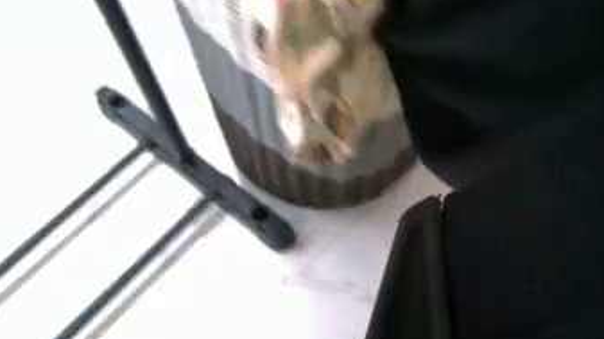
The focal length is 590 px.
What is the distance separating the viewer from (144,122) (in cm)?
93.8

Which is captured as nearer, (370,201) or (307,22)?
(307,22)

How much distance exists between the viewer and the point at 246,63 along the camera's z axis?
587 millimetres

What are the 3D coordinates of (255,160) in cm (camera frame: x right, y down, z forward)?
(-5.9, -1.0, 80.7)

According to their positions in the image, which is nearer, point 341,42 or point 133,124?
point 341,42

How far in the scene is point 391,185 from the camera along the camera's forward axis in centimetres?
86.7

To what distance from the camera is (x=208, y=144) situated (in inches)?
37.31

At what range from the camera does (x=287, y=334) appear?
773mm

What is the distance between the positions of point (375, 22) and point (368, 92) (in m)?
0.060

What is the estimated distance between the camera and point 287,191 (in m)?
0.836

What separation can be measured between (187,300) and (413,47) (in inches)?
21.33

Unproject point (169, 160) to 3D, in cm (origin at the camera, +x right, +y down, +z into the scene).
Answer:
(-19.4, -1.1, 91.8)

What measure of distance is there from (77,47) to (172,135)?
34.6cm

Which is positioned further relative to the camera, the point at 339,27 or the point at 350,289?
the point at 350,289

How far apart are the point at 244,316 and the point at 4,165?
0.443 meters

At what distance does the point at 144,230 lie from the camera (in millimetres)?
874

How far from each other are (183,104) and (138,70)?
0.260 m

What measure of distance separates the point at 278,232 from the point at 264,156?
11.7 cm

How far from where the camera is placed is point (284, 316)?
2.586ft

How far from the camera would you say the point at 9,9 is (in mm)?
1135

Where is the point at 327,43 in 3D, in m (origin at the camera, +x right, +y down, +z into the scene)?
(0.018, -0.083, 0.405)
